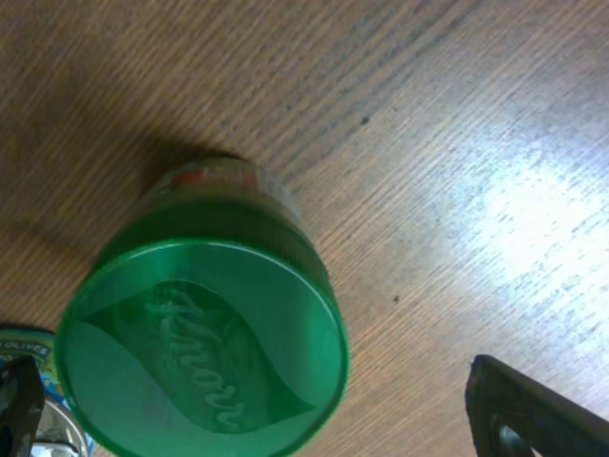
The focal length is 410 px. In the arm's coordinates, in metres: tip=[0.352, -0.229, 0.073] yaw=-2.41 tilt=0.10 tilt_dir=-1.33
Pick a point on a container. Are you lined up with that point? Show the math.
Container: at (203, 347)
Spot straight below the gripper: (256, 376)
Error right in the image ≈ -0.012 m
Error up in the image ≈ 0.008 m
Image right, in the arm's axes = (cos(yaw), sin(yaw)) = (cos(-2.41), sin(-2.41)) = (-0.744, -0.668)
Image up, in the arm's axes = (-sin(yaw), cos(yaw)) = (0.668, -0.744)
Move = error right · image right + error up · image up = -0.012 · (-0.744, -0.668) + 0.008 · (0.668, -0.744) = (0.014, 0.002) m
Target = tip + move = (0.352, -0.229) + (0.014, 0.002) = (0.366, -0.227) m
Length of the move = √(0.014² + 0.002²) = 0.014 m
Lined up (within 0.02 m)? 0.014 < 0.02, so yes
